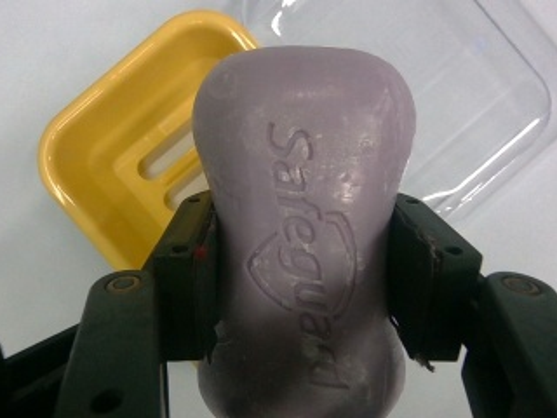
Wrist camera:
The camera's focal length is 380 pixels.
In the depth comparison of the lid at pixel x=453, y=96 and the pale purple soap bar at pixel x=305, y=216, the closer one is the pale purple soap bar.
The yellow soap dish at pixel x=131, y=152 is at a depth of 155 mm.
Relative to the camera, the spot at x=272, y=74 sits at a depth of 67 mm.
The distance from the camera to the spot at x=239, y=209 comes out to 69 mm.
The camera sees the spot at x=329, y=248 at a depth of 68 mm.
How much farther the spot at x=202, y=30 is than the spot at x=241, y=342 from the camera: 60 mm.
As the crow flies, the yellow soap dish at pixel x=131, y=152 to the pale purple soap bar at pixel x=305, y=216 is 114 mm.
